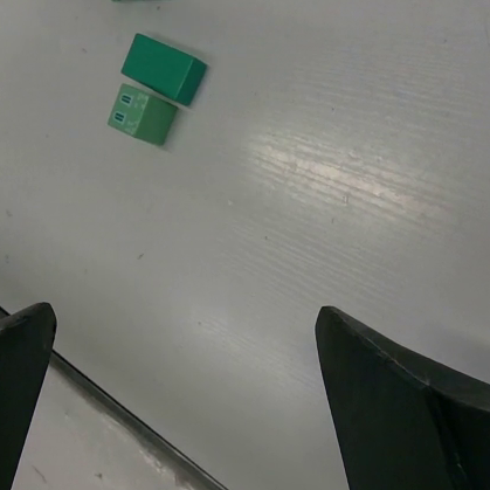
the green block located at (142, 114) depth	297 millimetres
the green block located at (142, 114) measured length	40 millimetres
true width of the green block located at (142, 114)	28 millimetres
